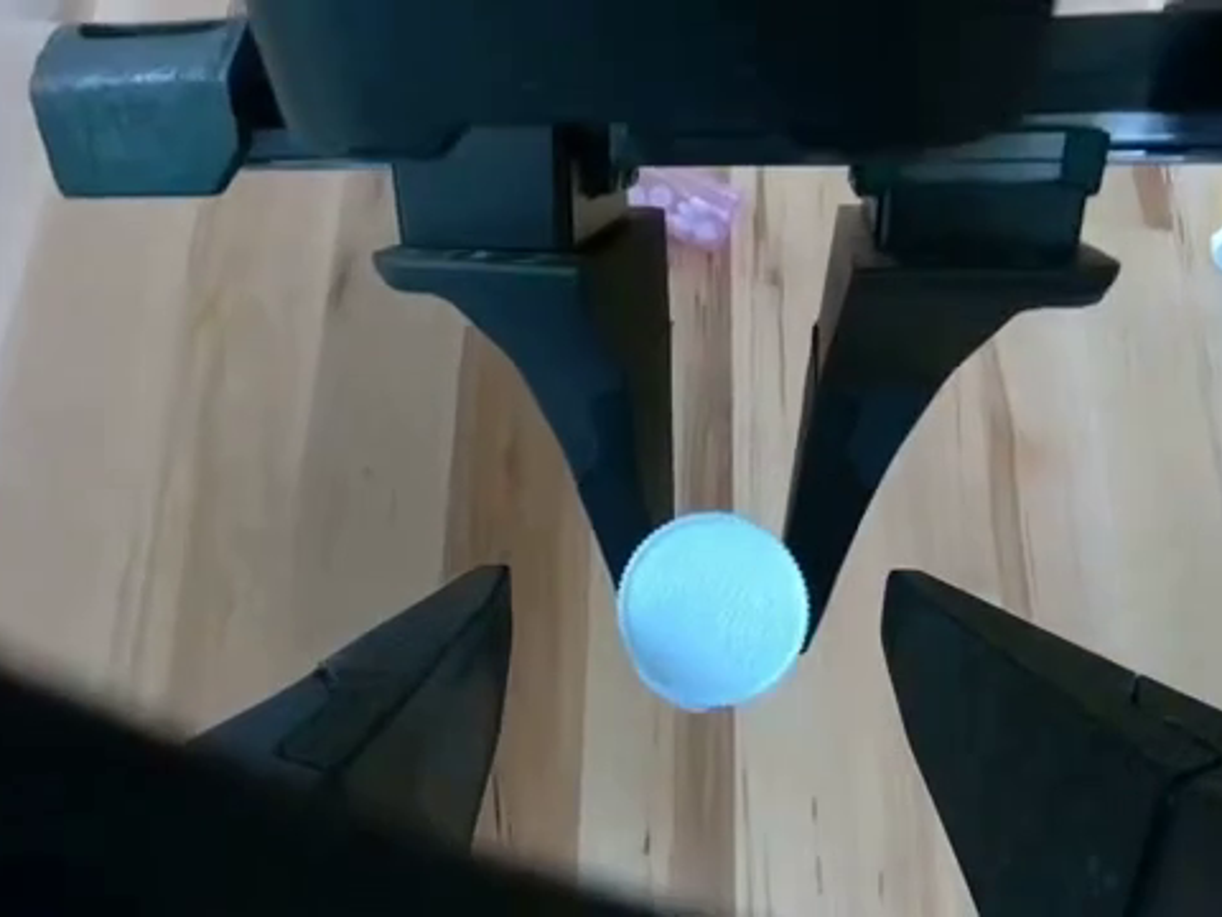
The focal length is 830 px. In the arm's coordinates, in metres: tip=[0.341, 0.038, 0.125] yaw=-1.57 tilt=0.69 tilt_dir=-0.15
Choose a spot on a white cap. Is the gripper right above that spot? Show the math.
White cap: at (711, 612)
Going straight down, the gripper lands at: (715, 609)
Gap right in the picture: about -0.001 m
Gap up in the picture: about -0.001 m
Picture right, in the arm's axes = (cos(yaw), sin(yaw)) = (cos(-1.57), sin(-1.57)) = (0.001, -1.000)
Picture up, in the arm's axes = (-sin(yaw), cos(yaw)) = (1.000, 0.001)
Move = gap right * picture right + gap up * picture up = -0.001 * (0.001, -1.000) + (-0.001) * (1.000, 0.001) = (-0.001, 0.001) m
New position = tip + move = (0.341, 0.038) + (-0.001, 0.001) = (0.340, 0.039) m
Distance to move = sqrt((-0.001)^2 + 0.001^2) = 0.001 m
Lined up (within 0.02 m)? 0.001 < 0.02, so yes
